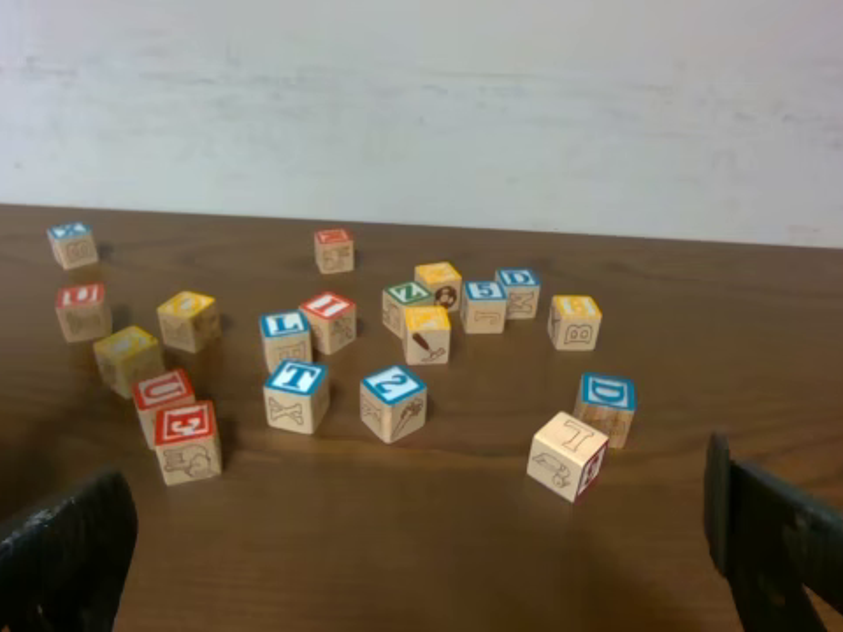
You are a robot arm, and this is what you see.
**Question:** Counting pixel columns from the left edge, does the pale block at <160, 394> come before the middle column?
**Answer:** Yes.

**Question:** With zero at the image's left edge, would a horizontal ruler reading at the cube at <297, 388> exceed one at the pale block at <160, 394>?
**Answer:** Yes.

